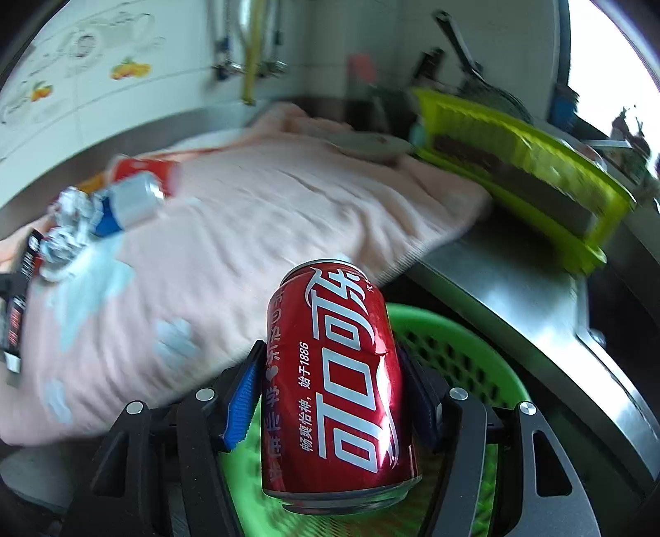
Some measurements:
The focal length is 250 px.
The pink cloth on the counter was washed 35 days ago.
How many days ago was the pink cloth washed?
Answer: 35 days ago
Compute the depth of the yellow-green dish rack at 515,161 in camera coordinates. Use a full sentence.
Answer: The photo places the yellow-green dish rack at 515,161 at a depth of 27.5 cm.
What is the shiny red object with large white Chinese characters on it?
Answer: A Coca-Cola can
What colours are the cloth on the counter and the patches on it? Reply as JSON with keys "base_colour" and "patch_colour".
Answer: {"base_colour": "pale pink", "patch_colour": "light blue"}
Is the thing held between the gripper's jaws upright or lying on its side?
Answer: Upright
